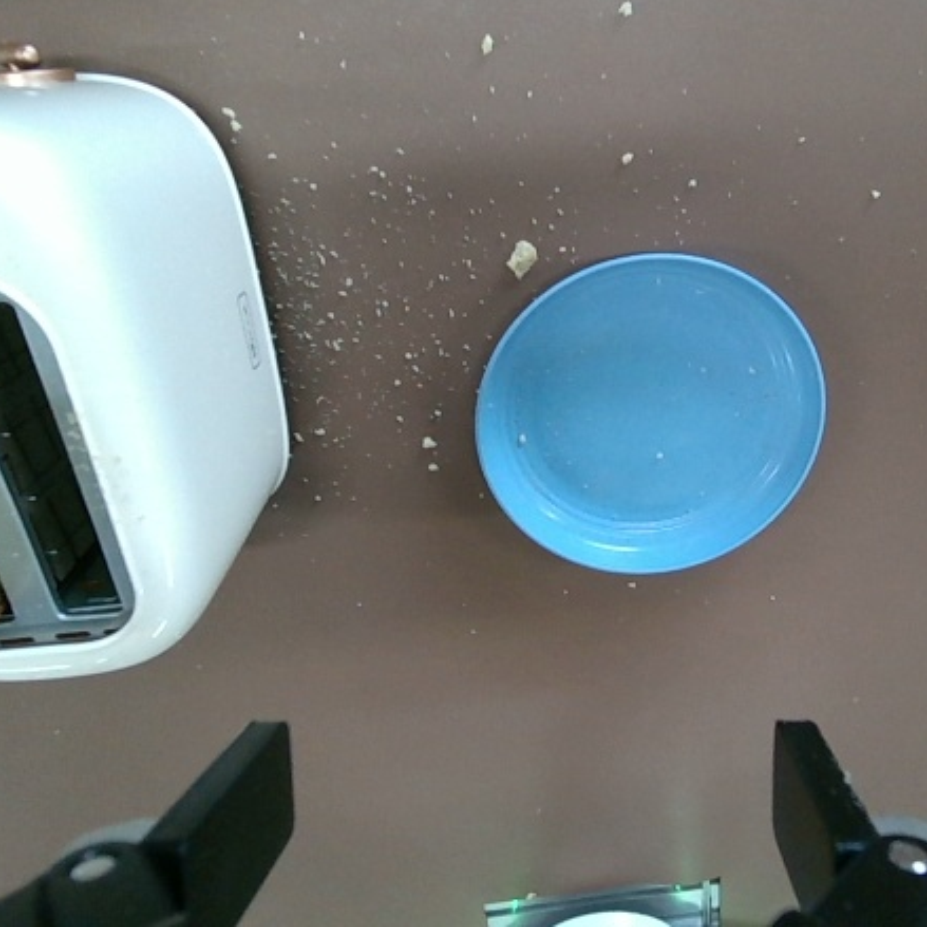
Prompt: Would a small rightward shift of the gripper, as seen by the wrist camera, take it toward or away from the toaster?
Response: away from

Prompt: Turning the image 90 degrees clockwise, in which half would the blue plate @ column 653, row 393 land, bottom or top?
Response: bottom

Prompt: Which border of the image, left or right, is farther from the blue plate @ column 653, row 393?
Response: left

